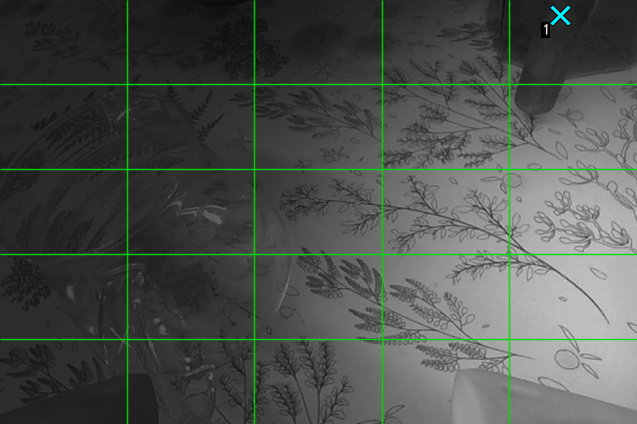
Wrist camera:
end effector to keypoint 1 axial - 0.14m
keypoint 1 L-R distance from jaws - Right: 0.11m
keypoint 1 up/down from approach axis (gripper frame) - Up: 0.06m
